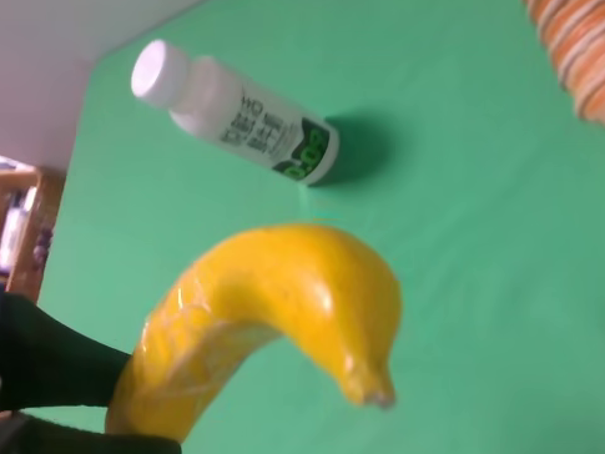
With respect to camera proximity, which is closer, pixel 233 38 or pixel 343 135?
pixel 343 135

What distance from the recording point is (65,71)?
0.955 meters

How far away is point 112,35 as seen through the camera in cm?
86.6

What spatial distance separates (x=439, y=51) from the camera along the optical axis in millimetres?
512

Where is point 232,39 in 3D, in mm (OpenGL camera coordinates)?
(-66, 177, -719)

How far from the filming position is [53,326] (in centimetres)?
32.1

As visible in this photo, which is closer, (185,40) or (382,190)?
(382,190)

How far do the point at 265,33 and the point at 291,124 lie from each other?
7.86 inches

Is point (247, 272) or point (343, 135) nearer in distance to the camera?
point (247, 272)

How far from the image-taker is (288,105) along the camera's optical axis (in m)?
0.513

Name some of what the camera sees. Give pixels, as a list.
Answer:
- banana (275, 302)

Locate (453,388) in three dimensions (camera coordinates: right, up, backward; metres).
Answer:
(0.084, -0.090, -0.415)

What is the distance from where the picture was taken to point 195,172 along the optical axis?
68.9 centimetres

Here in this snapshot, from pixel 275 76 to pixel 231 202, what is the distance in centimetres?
11.4

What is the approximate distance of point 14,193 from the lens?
1.479 m

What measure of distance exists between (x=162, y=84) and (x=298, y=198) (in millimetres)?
149

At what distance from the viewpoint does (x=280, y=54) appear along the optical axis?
651mm

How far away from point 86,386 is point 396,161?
0.266 meters
